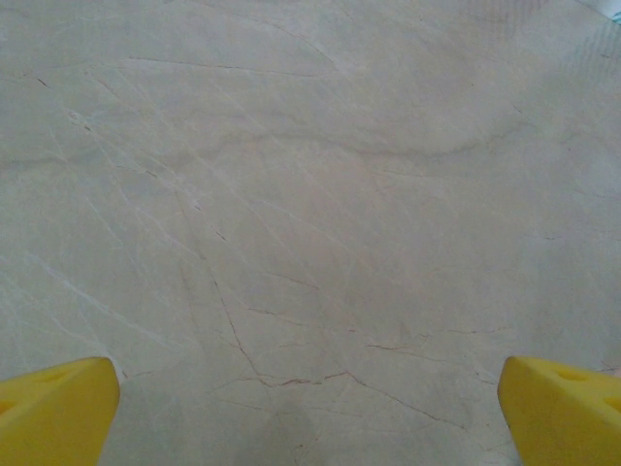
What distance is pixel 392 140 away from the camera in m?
0.23

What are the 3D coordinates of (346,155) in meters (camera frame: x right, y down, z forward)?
(0.023, -0.042, 0.206)

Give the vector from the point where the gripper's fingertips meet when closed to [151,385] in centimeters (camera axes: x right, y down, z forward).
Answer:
(-5.2, 1.6, 3.4)

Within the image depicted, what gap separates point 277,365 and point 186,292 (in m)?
0.04

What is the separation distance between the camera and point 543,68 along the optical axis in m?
0.35

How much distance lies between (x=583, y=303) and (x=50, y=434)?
0.27 metres

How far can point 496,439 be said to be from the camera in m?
0.17

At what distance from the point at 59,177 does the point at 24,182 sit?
11 millimetres

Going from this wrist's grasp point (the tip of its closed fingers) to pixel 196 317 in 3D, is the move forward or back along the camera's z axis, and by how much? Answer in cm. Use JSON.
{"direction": "forward", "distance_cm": 4.9}

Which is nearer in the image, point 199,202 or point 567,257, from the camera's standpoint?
point 199,202

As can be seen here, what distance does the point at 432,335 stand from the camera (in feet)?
0.58

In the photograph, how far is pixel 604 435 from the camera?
0.06 meters

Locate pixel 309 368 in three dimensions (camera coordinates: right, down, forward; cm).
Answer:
(0.2, 5.3, 14.9)

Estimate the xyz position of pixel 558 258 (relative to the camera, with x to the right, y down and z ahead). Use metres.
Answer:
(0.159, 0.015, 0.236)

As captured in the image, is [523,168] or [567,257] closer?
[567,257]

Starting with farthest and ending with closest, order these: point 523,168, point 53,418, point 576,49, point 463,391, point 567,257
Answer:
point 576,49
point 523,168
point 567,257
point 463,391
point 53,418

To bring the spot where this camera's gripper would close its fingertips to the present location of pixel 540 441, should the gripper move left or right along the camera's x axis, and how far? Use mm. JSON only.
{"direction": "right", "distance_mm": 48}

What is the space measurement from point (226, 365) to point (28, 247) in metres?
0.08

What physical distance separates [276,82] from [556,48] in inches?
13.18

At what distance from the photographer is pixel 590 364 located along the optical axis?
207 mm

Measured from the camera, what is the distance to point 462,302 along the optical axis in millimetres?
192

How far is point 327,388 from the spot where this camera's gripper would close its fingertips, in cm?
6.2

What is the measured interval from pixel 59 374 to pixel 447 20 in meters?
0.36

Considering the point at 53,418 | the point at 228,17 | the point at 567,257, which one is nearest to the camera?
the point at 53,418

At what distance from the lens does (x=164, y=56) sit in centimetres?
18.9

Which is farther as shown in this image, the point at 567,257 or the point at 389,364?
the point at 567,257

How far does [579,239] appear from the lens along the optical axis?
0.831 ft
